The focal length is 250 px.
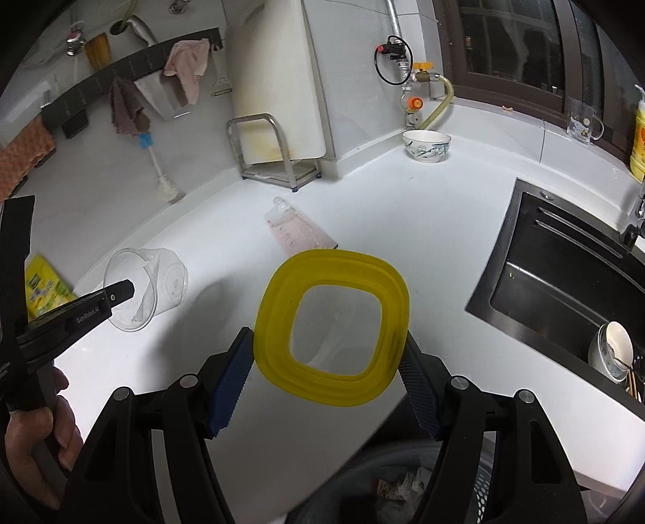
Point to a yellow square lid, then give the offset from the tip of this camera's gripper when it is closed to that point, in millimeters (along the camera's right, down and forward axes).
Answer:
[278, 306], offset (-24, -20, -8)

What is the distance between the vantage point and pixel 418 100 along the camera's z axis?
455 millimetres

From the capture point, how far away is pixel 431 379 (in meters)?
0.074

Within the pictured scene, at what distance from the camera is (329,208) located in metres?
0.404

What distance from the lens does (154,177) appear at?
427 mm

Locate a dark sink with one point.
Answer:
(564, 282)

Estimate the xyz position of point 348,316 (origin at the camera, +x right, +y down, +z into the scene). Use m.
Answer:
(0.026, 0.043, 0.252)

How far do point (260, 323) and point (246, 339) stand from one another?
16 mm

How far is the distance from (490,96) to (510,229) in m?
0.475

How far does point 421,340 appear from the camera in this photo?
217 mm

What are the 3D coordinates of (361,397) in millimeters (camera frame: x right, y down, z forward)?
(16, 52, 96)

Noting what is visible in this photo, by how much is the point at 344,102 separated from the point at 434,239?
33.1 cm

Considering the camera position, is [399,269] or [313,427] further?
[399,269]

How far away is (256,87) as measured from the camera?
372mm

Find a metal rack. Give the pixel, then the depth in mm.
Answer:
(266, 153), 464 mm

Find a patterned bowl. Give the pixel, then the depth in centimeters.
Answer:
(426, 146), 44.4 centimeters

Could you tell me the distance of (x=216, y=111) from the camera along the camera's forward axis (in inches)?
17.72

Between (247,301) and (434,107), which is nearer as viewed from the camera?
(247,301)

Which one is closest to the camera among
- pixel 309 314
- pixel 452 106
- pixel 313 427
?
pixel 313 427

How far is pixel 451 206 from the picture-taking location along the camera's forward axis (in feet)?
1.182

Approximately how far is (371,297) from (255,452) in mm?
194
